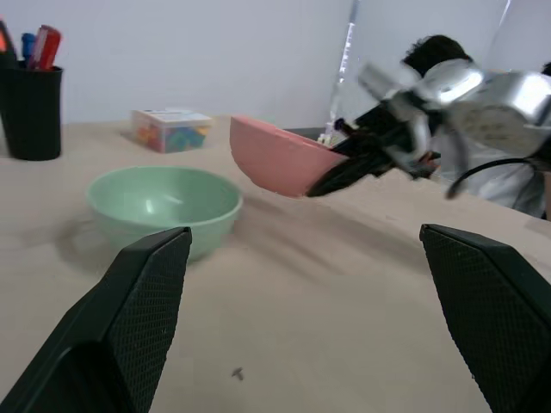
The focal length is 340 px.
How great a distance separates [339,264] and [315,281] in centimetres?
4.3

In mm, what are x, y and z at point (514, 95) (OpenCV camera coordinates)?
(196, -93, 281)

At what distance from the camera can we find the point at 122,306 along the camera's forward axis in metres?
0.060

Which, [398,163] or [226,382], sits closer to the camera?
[226,382]

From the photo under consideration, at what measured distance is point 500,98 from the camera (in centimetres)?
28.4

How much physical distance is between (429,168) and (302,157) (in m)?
0.125

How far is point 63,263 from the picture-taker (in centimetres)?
27.7

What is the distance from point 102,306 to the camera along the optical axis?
6.0cm

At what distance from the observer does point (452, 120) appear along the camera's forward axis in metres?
0.315

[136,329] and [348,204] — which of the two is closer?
[136,329]

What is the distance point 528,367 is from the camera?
6.0 cm

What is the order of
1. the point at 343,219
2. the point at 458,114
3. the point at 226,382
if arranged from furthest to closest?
the point at 343,219 → the point at 458,114 → the point at 226,382

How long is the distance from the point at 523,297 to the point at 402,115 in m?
0.268

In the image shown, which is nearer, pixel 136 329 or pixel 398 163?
pixel 136 329

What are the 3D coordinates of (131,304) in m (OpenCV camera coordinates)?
(-0.027, 0.018, 0.063)

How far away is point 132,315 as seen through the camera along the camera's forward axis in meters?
0.063

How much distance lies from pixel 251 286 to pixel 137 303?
0.230 m

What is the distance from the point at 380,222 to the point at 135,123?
0.448 meters

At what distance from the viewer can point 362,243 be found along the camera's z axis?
15.35 inches

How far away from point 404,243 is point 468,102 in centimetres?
17.6

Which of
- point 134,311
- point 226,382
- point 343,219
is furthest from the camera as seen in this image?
point 343,219

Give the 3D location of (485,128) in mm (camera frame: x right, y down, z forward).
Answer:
(186, -70, 304)

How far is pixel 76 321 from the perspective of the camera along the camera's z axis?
58mm
